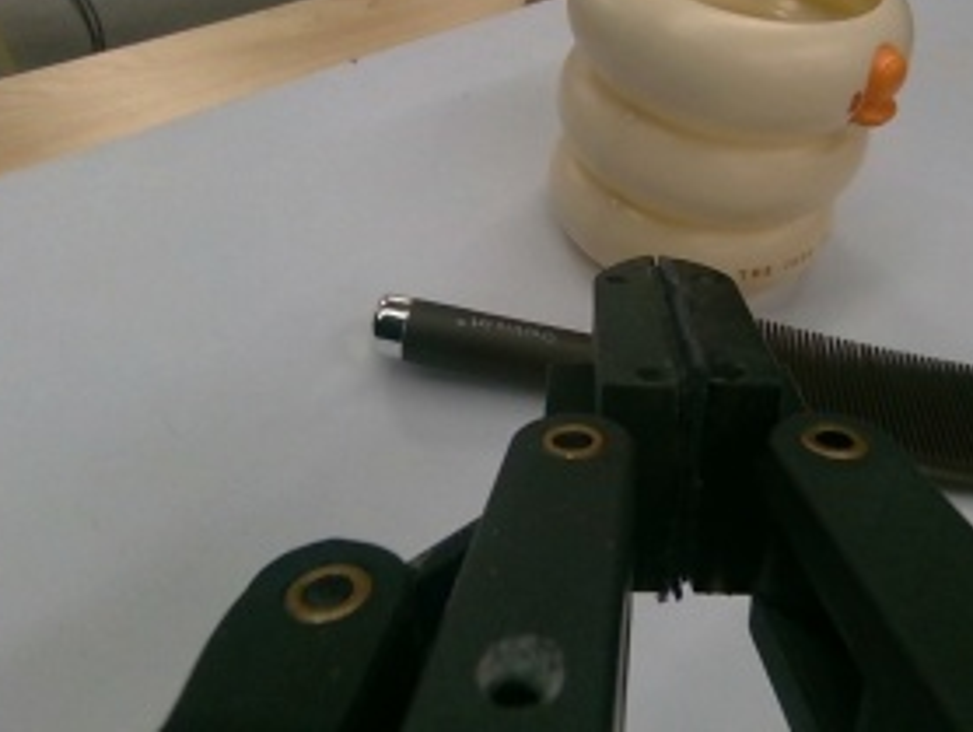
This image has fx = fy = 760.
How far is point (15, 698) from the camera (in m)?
0.162
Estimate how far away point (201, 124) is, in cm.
30.0
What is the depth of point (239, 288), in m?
0.245
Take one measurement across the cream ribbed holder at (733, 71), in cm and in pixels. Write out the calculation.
Real size ≈ 9.5 cm
Edge pixels: (563, 69), (881, 123)
Size in pixels = sqrt((881 - 563)^2 + (123 - 69)^2) = 323 px
